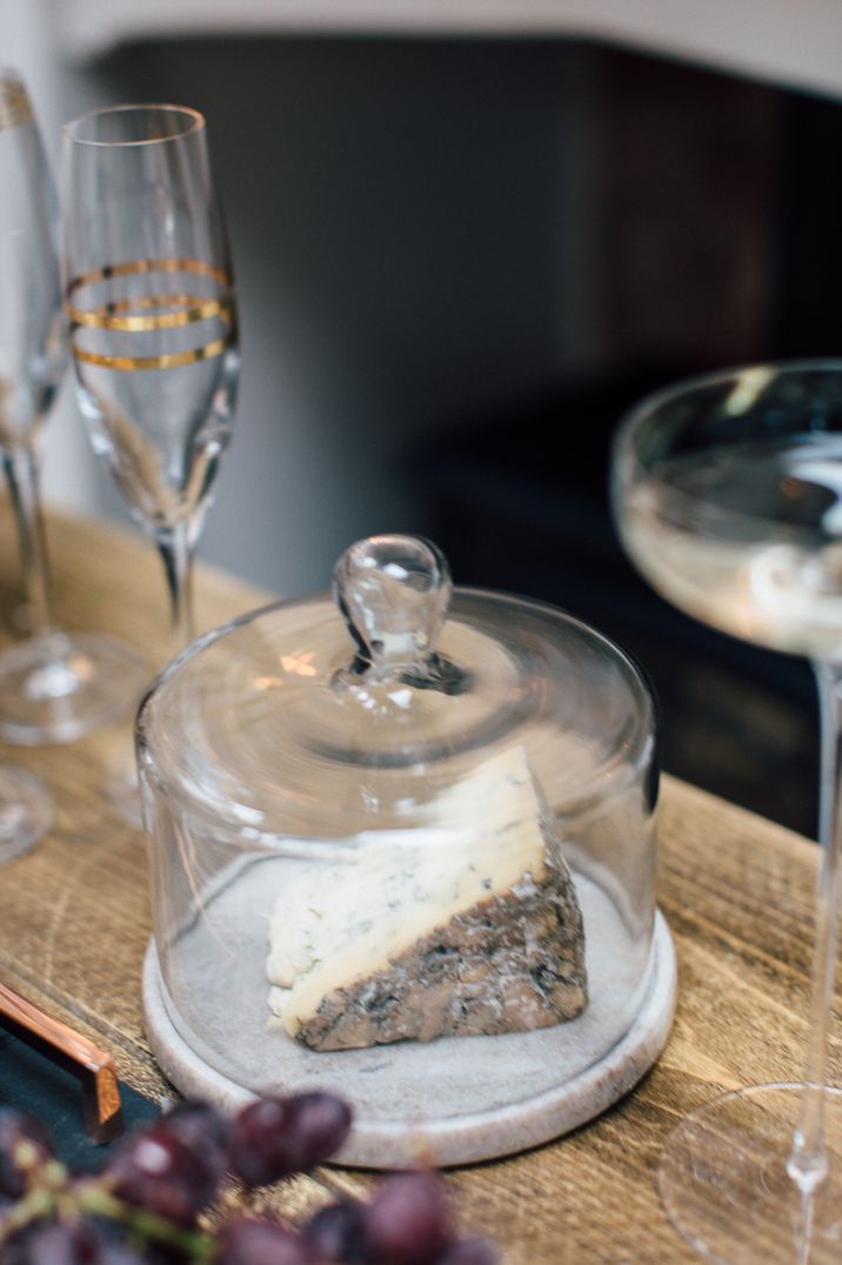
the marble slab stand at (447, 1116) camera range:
26.3 inches.
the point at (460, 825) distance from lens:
26.0 inches.
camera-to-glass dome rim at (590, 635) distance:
29.1 inches.
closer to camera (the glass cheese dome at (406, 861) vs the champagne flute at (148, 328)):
The glass cheese dome.
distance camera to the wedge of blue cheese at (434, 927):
26.6 inches.
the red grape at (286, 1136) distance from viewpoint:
22.8 inches.
